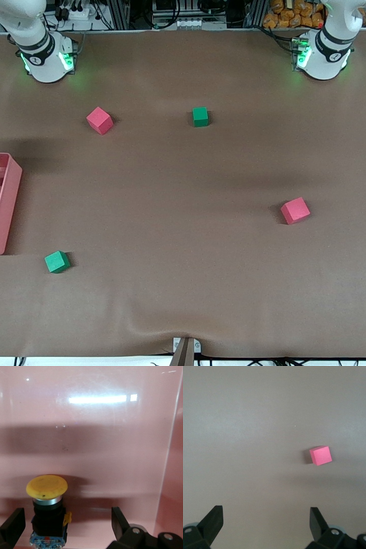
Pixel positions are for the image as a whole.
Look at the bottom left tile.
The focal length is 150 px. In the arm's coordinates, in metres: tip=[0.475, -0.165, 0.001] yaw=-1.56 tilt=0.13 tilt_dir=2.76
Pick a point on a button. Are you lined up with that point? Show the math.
Button: at (47, 512)
Where the gripper would land: (68, 511)
Error right in the picture ≈ -0.019 m
Error up in the picture ≈ 0.011 m
Picture right, in the arm's axes = (cos(yaw), sin(yaw)) = (cos(-1.56), sin(-1.56)) = (0.011, -1.000)
Picture up, in the arm's axes = (-sin(yaw), cos(yaw)) = (1.000, 0.011)
Move = error right × picture right + error up × picture up = -0.019 × (0.011, -1.000) + 0.011 × (1.000, 0.011) = (0.011, 0.019) m
Target = tip + move = (0.475, -0.165) + (0.011, 0.019) = (0.486, -0.146) m
Distance to move = √(0.011² + 0.019²) = 0.022 m
Lined up (within 0.02 m)? 0.022 ≥ 0.02, so no
